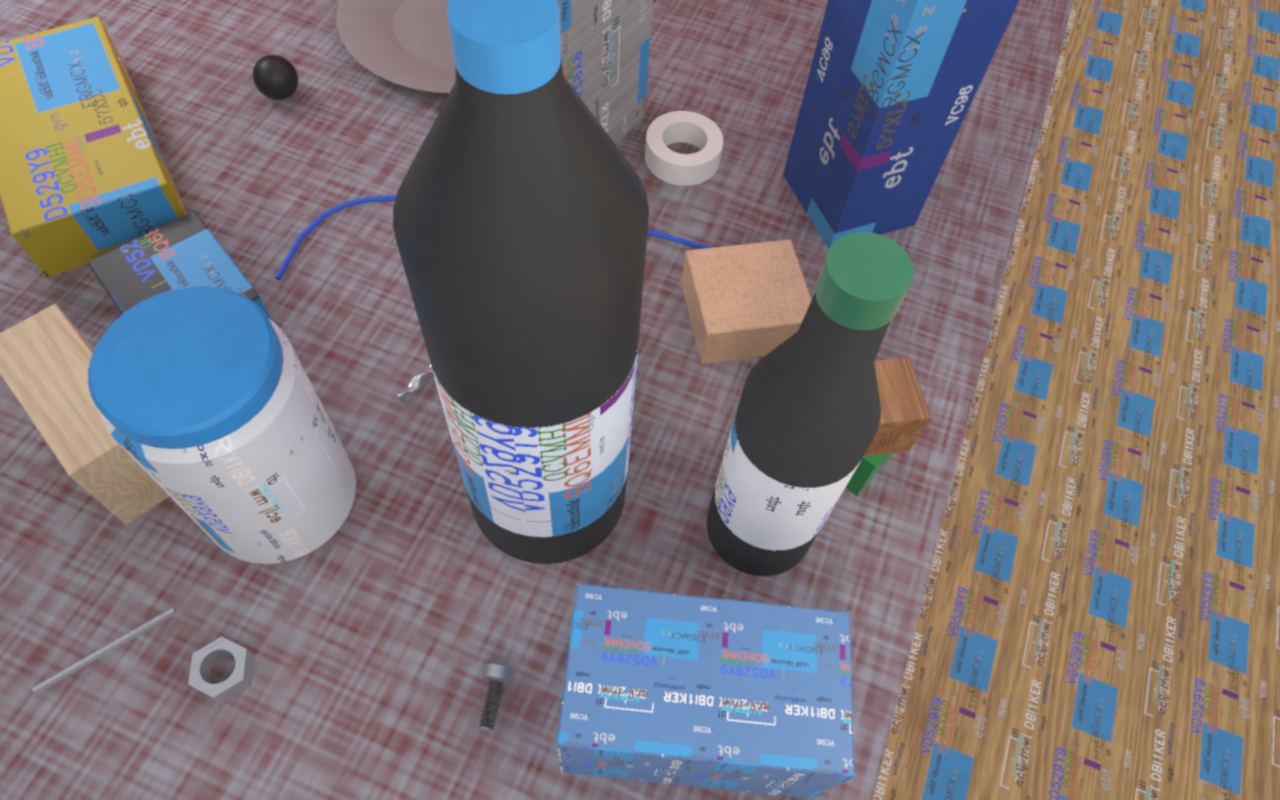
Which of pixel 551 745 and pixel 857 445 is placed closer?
pixel 857 445

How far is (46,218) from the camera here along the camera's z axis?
0.538 meters

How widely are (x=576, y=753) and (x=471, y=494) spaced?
13.8cm

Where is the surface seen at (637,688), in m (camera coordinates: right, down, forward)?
(-0.001, 0.123, 0.381)

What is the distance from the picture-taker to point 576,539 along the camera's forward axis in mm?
467

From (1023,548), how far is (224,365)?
4.176 ft

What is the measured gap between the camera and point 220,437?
370mm

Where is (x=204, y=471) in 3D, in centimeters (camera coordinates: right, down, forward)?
(-18.5, 3.0, 38.0)

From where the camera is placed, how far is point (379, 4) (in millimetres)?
703

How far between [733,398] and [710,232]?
132mm

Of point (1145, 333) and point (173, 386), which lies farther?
point (1145, 333)

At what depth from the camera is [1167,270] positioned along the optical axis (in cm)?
166.3

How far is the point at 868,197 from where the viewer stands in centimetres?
57.4

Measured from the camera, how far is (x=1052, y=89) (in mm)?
1903

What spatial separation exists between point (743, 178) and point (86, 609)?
1.581ft

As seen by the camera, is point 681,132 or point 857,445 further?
point 681,132

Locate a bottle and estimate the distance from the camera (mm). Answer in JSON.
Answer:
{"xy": [527, 284], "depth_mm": 283}

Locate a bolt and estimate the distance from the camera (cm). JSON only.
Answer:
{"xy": [494, 692], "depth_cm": 44.2}

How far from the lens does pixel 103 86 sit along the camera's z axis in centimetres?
59.6
